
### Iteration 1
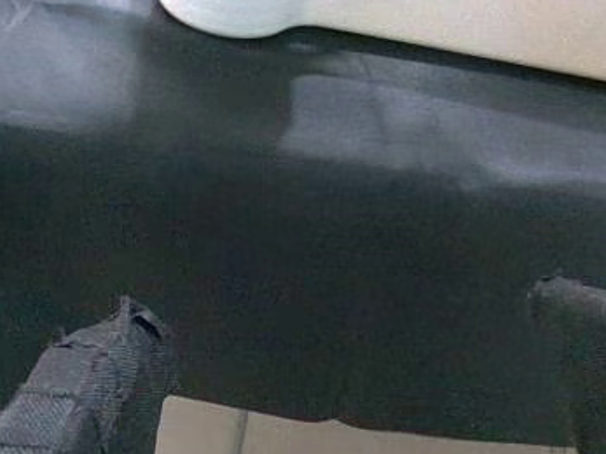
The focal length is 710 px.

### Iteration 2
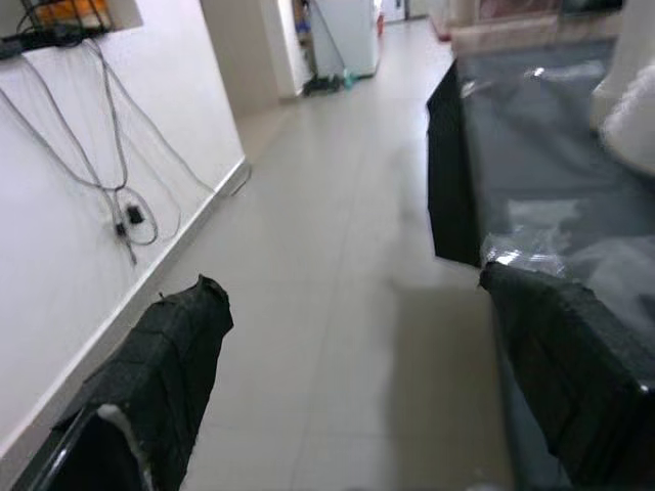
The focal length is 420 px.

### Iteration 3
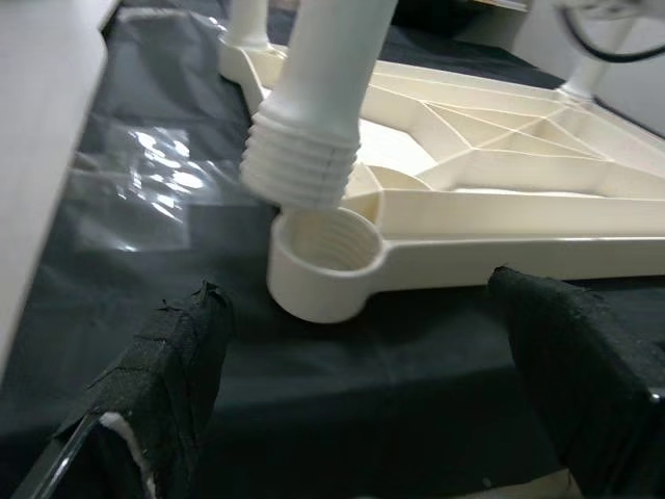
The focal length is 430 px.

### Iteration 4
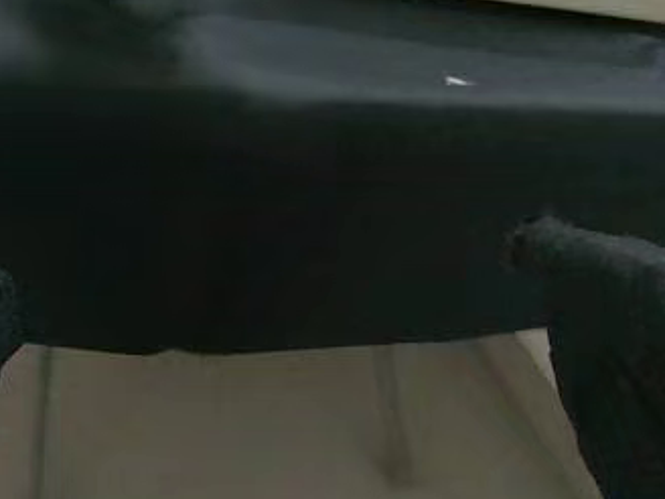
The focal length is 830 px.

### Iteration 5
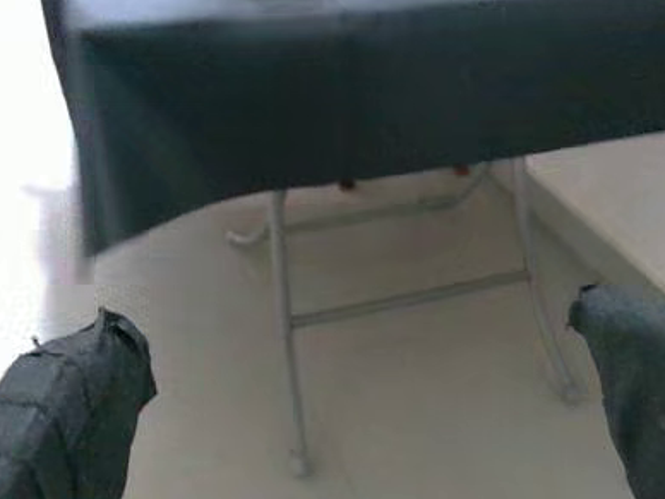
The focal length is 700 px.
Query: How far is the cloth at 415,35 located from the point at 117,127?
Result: roughly 0.193 m
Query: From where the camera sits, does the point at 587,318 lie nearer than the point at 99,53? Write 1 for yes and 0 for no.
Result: 1
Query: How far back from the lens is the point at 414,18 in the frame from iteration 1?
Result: roughly 0.260 m
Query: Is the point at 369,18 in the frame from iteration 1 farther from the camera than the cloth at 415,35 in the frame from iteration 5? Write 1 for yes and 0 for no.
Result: 0
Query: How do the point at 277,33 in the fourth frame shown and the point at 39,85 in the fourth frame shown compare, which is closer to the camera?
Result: the point at 39,85 in the fourth frame shown
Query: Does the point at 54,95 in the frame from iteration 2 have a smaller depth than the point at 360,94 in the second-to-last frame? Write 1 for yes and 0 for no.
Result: 0
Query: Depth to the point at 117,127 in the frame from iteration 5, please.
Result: roughly 0.405 m
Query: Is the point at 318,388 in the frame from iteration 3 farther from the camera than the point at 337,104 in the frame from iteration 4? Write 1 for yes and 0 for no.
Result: 0
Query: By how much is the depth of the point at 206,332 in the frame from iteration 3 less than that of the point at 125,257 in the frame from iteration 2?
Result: 1.302 m
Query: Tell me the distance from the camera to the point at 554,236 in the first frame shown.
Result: roughly 0.233 m
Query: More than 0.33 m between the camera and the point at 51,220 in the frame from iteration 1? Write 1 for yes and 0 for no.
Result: 0
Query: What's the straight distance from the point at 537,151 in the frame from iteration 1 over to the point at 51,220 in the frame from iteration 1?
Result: roughly 0.161 m
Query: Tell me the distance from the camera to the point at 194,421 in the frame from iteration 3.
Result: roughly 0.076 m
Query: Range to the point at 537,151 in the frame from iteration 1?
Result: roughly 0.241 m
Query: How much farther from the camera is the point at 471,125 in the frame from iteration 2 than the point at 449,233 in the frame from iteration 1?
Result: 0.236 m
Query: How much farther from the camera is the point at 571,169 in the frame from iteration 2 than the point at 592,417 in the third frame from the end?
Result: 0.245 m
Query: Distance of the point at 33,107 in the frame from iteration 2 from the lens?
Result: roughly 1.062 m
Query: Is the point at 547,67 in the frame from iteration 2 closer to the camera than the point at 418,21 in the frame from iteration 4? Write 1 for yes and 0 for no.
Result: 0
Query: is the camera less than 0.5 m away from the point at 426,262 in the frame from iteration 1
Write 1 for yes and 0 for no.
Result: 1
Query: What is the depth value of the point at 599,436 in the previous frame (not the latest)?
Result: roughly 0.091 m
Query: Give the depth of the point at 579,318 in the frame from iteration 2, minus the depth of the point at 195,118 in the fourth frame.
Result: -0.146 m
